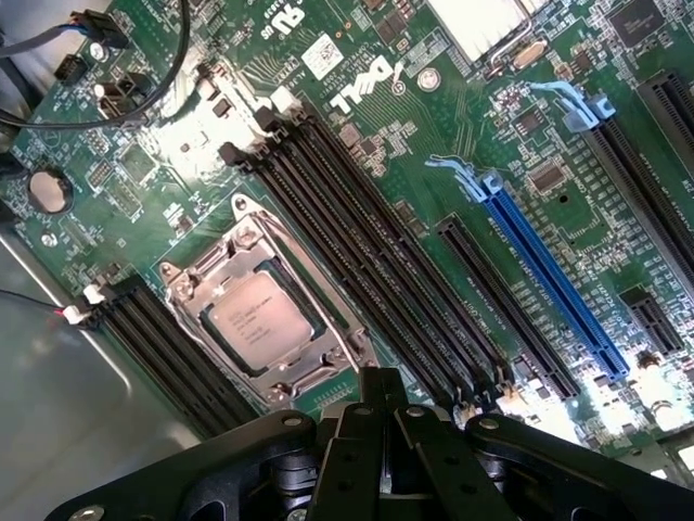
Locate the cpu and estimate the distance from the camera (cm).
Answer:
(259, 322), 20.2 cm

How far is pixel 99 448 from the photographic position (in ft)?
0.680

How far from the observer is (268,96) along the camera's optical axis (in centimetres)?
17.4

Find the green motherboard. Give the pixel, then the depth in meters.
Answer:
[434, 130], 0.164 meters

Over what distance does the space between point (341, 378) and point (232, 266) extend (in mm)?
75

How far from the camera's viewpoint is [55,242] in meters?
0.226

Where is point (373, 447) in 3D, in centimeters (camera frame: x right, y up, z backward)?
(0.6, -3.9, -9.1)

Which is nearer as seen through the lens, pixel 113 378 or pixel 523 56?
pixel 523 56

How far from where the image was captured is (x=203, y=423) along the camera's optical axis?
240 mm

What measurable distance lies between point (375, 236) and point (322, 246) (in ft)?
0.077

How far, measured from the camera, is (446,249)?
0.178 metres

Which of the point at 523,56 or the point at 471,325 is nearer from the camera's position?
the point at 523,56

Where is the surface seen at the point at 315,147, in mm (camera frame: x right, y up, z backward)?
(-13, 49, -176)

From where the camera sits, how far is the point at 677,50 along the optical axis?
0.139 metres

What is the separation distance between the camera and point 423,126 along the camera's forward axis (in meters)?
0.165

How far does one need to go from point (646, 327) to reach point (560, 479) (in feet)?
0.339

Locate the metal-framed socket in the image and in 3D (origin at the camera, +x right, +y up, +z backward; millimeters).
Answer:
(191,279), at (-75, -7, -207)

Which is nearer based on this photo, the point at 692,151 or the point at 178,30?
the point at 692,151

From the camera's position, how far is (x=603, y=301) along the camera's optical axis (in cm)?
17.0

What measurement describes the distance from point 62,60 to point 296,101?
0.429 feet
